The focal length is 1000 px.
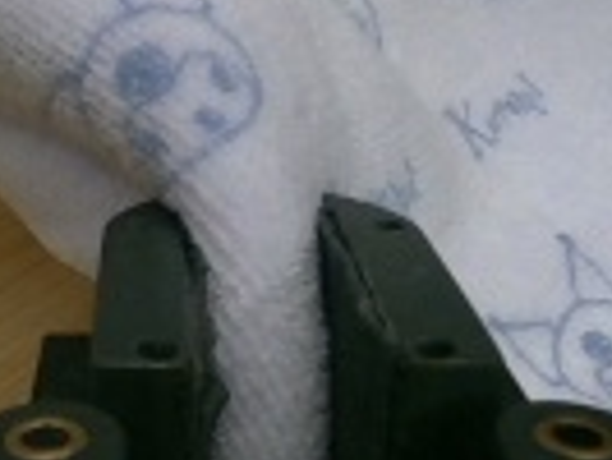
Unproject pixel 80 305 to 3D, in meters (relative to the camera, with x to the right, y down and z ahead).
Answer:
(-0.043, 0.015, 0.188)

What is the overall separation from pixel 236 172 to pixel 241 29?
17 mm

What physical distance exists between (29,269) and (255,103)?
100 mm

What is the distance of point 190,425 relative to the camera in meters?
0.077

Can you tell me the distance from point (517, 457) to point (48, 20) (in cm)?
5.9

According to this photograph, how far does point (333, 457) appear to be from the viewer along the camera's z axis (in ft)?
0.309

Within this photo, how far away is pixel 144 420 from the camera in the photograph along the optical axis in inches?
3.00

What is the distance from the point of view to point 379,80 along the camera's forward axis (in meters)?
0.139

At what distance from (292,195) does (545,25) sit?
3.92 inches

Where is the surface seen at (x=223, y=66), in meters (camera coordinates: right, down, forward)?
(-0.009, -0.017, 0.103)

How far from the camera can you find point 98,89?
0.097m

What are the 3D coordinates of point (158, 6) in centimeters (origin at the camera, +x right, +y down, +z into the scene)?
(-1.5, -2.3, 10.2)

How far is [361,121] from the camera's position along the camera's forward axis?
0.128 m

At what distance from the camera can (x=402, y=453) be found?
8.0cm

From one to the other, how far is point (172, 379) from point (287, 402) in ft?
0.071

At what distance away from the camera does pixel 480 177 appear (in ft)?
0.550

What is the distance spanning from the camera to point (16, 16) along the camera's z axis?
0.095m
